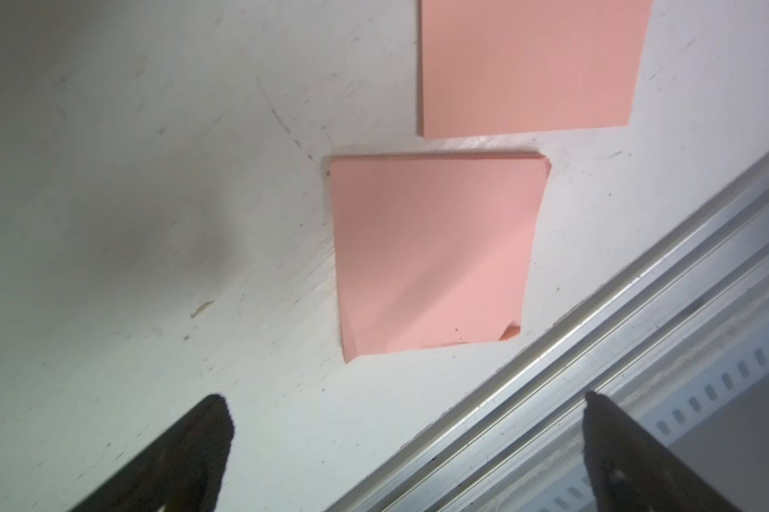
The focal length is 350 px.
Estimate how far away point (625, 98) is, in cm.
12.7
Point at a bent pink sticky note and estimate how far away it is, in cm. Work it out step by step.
Location: (432, 217)
Endpoints: (336, 260), (531, 247)
Apparent span = √((531 − 336)² + (260 − 247)²) = 195 px
Real span ≈ 7.8 cm
Distance = focal length × real span ÷ apparent span = 350 × 7.8 ÷ 195 = 14.0 cm
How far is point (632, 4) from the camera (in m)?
0.12
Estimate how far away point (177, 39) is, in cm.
9.7
